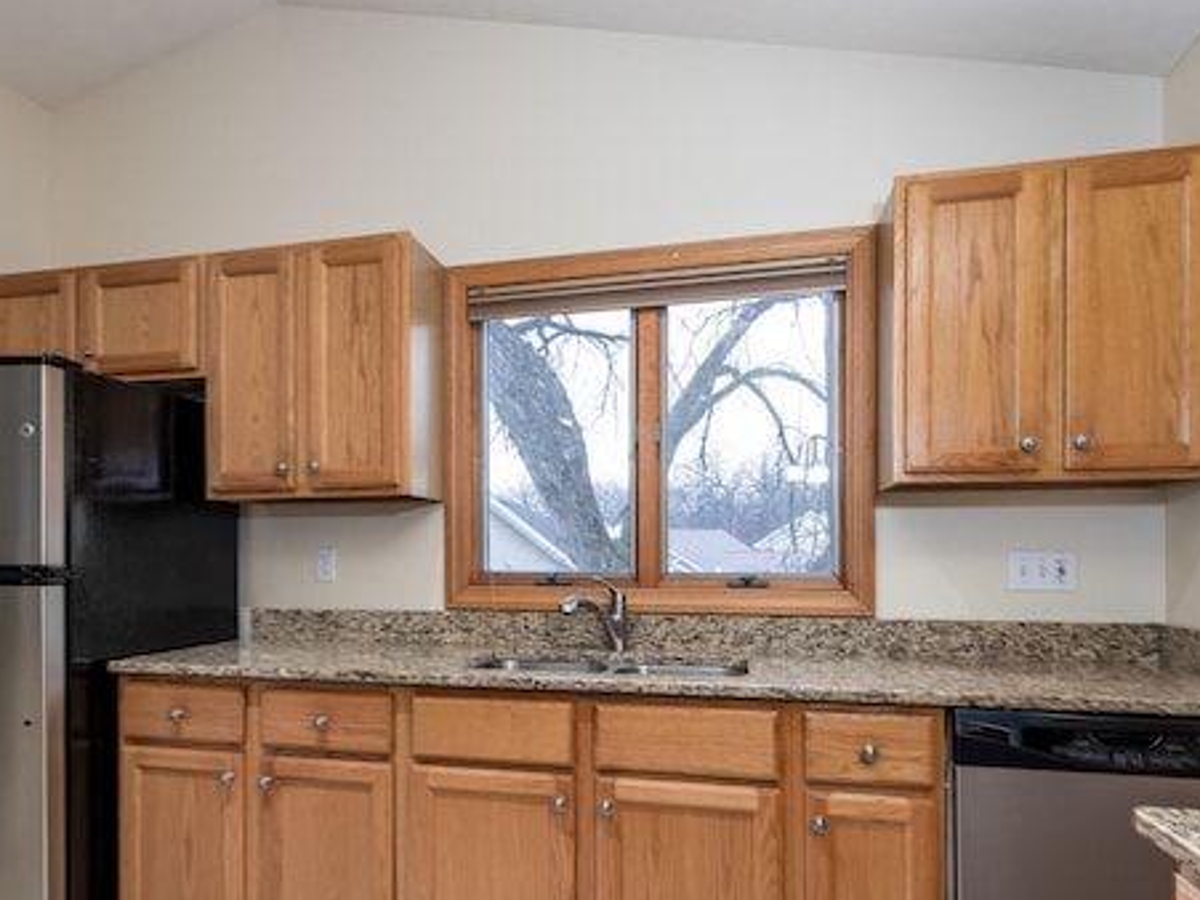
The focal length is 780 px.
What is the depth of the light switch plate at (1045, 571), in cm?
216.6
